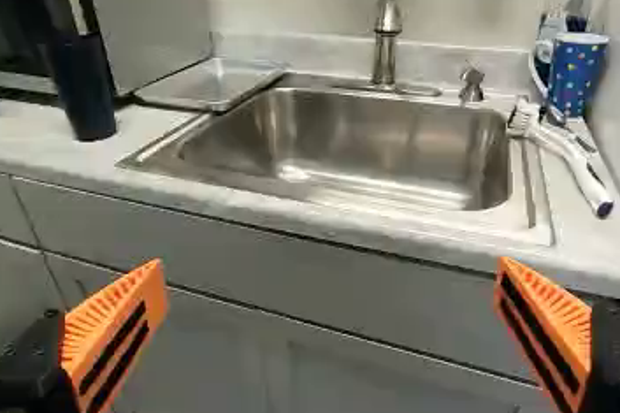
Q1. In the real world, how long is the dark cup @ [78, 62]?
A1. About 0.168m

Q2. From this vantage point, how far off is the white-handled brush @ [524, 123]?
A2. About 0.712m

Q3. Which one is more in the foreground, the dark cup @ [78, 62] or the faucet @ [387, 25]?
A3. The dark cup

